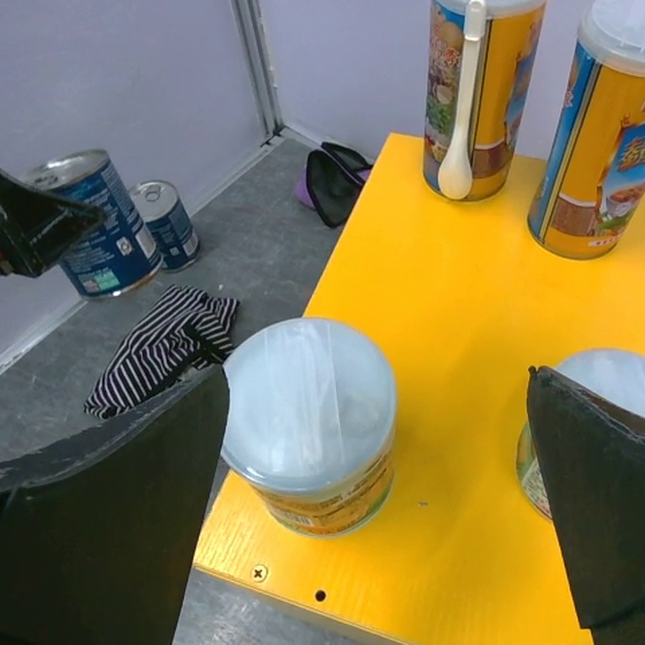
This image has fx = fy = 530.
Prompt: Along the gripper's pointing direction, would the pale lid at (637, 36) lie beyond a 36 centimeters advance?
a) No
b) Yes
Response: a) No

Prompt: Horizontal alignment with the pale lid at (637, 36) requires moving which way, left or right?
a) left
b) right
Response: b) right

